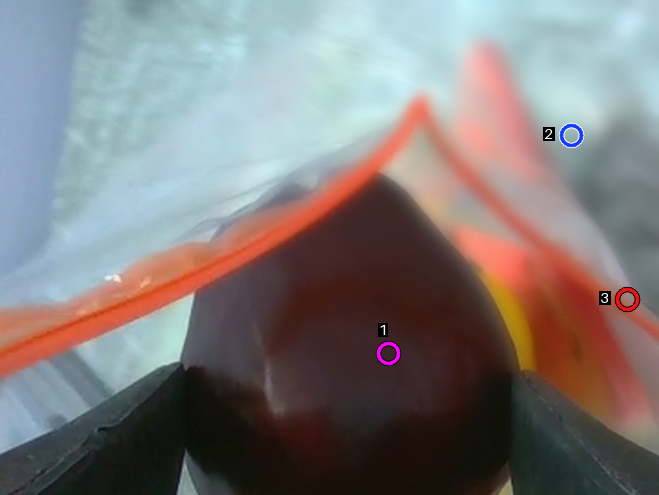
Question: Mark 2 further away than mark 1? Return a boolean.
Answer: true

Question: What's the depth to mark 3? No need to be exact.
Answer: 27 cm

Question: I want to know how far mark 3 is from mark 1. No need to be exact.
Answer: 18 cm

